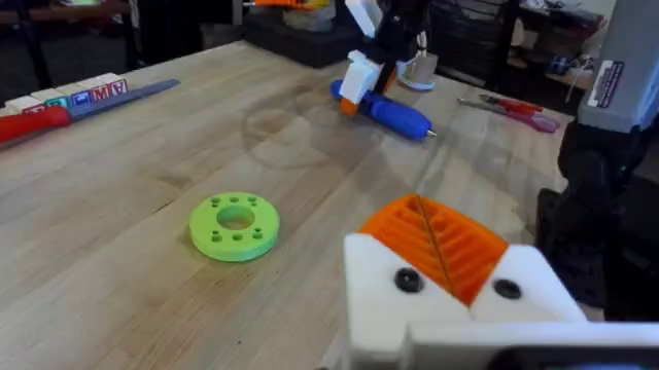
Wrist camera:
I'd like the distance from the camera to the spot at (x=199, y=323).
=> approximately 303 mm
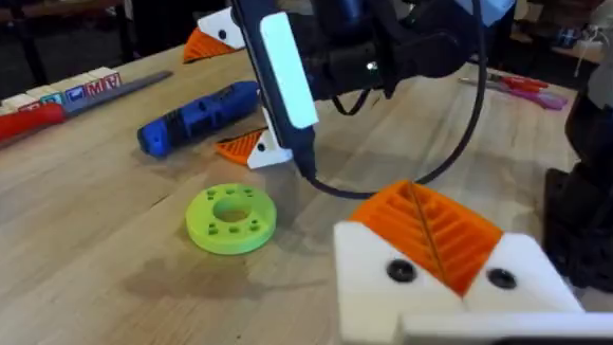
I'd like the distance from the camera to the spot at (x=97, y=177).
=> approximately 438 mm
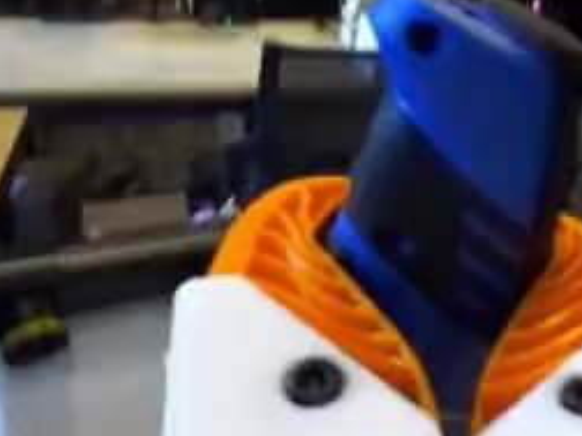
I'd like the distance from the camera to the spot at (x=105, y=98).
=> approximately 2106 mm
